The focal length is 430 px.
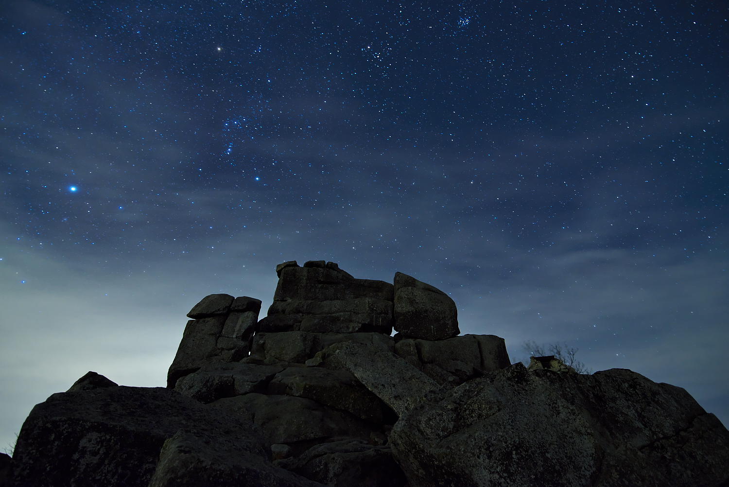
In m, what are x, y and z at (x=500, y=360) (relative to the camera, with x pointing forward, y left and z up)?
(10.21, -3.26, -2.80)

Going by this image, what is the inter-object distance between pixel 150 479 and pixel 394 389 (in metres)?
4.14

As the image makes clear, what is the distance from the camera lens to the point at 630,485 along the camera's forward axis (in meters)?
3.46

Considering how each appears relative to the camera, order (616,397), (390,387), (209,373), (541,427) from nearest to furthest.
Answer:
(541,427) → (616,397) → (390,387) → (209,373)

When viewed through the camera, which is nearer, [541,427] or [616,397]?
[541,427]

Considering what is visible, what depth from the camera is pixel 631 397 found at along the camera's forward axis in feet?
14.2

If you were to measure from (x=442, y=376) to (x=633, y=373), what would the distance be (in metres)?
5.28

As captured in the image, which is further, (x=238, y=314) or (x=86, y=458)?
(x=238, y=314)

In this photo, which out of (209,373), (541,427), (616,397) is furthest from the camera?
(209,373)

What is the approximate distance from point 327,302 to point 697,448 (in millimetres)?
8835

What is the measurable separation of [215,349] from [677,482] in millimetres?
9660

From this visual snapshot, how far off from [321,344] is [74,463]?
7420 mm

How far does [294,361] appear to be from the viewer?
979 cm

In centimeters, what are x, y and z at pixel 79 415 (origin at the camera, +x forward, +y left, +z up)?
(322, 215, -130)

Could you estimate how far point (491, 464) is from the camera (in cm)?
333

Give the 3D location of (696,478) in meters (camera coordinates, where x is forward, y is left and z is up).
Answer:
(3.69, -2.88, -2.04)

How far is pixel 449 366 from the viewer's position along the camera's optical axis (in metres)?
9.93

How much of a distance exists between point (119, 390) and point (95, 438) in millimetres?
1033

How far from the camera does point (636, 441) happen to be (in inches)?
153

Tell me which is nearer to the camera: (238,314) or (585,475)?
(585,475)

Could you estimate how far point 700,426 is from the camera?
165 inches

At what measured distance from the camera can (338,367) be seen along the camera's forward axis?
8633mm

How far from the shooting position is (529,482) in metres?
3.23
